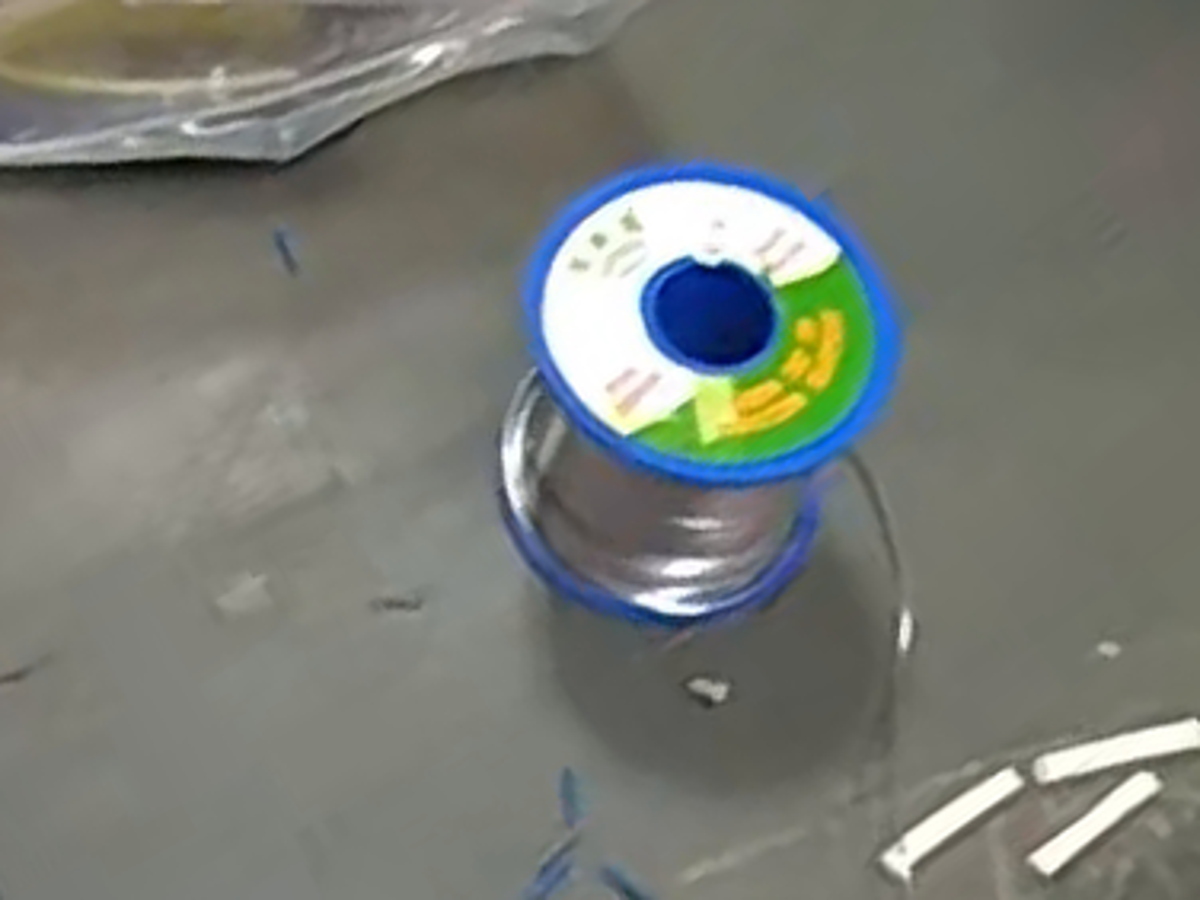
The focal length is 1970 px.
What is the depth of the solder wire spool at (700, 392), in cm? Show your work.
Opposite edges: (700, 161), (700, 626)
True size: about 8.9 cm
Size in pixels = 626 - 161 = 465 px
Depth = focal length * true size / size in pixels = 1970 * 8.9 / 465 = 37.7 cm
